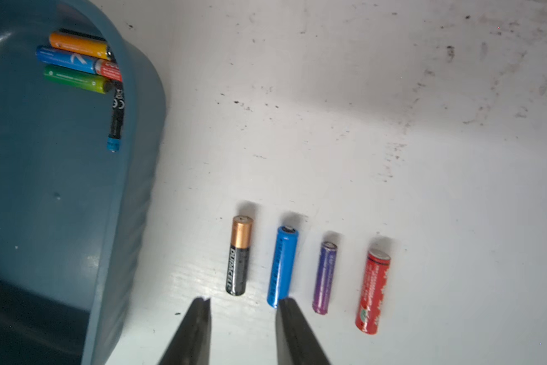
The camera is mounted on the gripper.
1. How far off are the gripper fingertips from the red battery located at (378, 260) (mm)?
About 116 mm.
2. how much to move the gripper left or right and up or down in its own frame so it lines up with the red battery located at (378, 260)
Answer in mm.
Right by 86 mm, down by 42 mm.
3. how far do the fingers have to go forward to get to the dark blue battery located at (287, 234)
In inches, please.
About 3.0 in.
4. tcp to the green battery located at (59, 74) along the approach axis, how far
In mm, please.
About 126 mm.
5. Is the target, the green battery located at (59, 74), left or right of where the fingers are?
Left.
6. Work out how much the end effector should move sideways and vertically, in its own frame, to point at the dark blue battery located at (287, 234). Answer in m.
Right by 0.031 m, down by 0.033 m.
